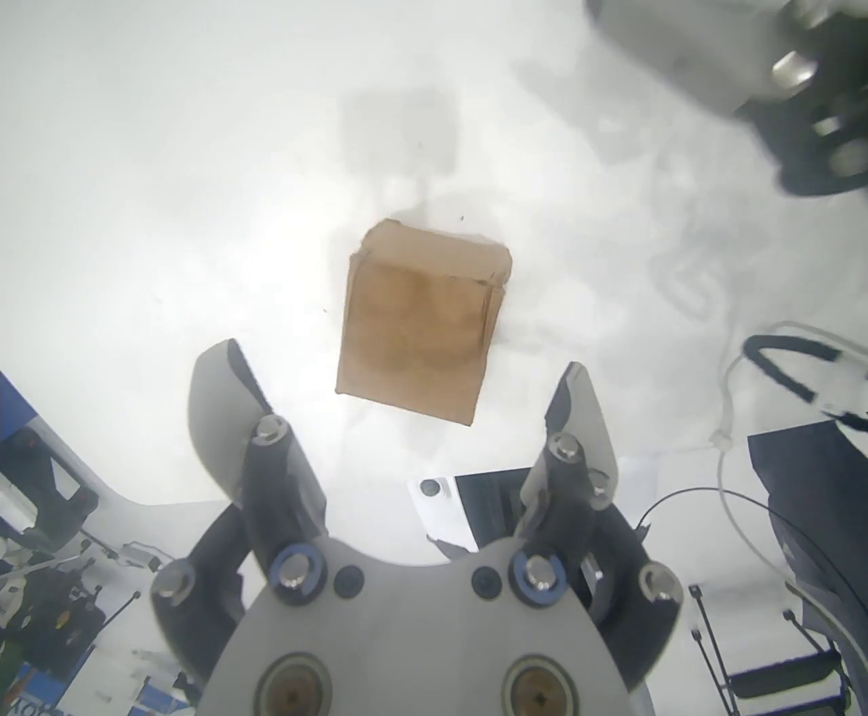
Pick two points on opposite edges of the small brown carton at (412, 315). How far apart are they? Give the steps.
Actual size ≈ 6.7 cm
Edge pixels: (345, 299), (492, 336)
Size in pixels = √((492 - 345)² + (336 - 299)²) = 152 px
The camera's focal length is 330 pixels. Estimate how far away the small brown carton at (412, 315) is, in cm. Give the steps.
Distance from the camera = focal length · actual size / size in pixels = 330 · 6.7 / 152 = 14.5 cm
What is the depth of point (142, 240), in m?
0.23
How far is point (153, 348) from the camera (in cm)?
28.5
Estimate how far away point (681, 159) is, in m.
0.17
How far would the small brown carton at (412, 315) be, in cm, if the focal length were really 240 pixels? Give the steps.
Distance from the camera = focal length · actual size / size in pixels = 240 · 6.7 / 152 = 10.6 cm
